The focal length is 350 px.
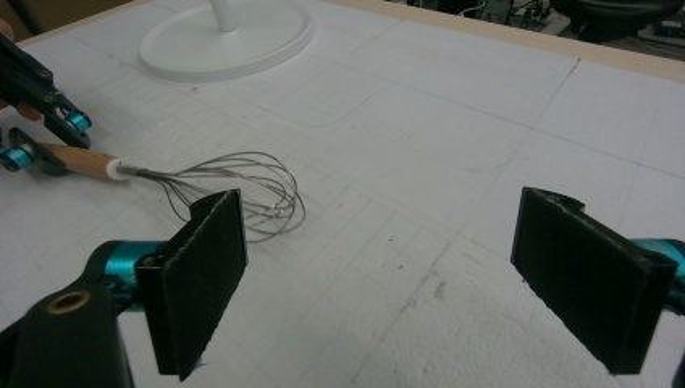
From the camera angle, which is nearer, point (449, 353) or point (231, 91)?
point (449, 353)

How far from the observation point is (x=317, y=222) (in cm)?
22.5

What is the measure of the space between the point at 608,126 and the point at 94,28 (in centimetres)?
62.8

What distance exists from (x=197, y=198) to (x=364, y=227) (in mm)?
121

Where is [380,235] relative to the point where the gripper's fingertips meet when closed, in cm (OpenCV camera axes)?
(1.5, 1.9, 10.3)

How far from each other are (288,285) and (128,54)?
396mm

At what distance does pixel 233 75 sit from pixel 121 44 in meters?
0.205

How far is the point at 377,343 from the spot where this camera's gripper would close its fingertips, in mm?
89

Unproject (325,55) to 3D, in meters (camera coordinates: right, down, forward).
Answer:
(-0.018, -0.150, 0.382)

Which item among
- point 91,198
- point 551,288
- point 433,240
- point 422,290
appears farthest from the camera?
point 91,198

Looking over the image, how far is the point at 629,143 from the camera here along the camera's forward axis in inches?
9.90

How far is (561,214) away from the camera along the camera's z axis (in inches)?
3.19

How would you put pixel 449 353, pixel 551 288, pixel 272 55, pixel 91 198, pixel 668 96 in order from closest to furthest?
pixel 551 288, pixel 449 353, pixel 91 198, pixel 668 96, pixel 272 55

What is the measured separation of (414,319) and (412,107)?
0.613 feet

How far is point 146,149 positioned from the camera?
0.961ft

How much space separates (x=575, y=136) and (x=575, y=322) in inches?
9.09

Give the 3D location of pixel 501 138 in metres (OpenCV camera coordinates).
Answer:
(0.121, -0.042, 0.266)

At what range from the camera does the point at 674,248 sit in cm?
7.2

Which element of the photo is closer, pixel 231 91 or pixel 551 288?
pixel 551 288

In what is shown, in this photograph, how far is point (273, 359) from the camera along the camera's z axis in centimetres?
17.0

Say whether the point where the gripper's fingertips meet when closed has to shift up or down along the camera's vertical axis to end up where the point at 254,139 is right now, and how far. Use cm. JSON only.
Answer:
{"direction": "up", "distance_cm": 5.1}

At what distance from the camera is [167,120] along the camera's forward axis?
0.320 m

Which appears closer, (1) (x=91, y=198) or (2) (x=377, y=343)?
(2) (x=377, y=343)

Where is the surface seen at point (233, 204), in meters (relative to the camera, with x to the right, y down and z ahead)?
(-0.029, 0.003, 0.094)

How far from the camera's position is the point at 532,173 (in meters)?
0.239

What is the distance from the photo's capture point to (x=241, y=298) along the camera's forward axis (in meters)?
0.194

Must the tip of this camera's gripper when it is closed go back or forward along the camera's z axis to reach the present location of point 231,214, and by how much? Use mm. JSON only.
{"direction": "back", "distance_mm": 19}
